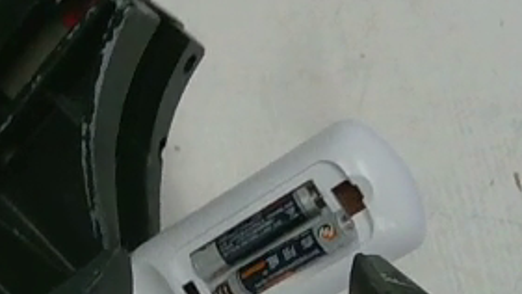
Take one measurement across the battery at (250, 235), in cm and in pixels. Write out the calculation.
Real size ≈ 4.4 cm
Edge pixels: (195, 270), (318, 194)
Size in pixels = √((318 − 195)² + (270 − 194)²) = 145 px
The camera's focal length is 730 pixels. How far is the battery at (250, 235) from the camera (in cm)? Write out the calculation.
Depth = focal length × real size ÷ size in pixels = 730 × 4.4 ÷ 145 = 22.2 cm
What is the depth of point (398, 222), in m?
0.215
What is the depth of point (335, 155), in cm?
21.7
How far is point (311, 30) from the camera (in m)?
0.471
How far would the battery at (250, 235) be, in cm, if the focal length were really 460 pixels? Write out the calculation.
Depth = focal length × real size ÷ size in pixels = 460 × 4.4 ÷ 145 = 14.0 cm
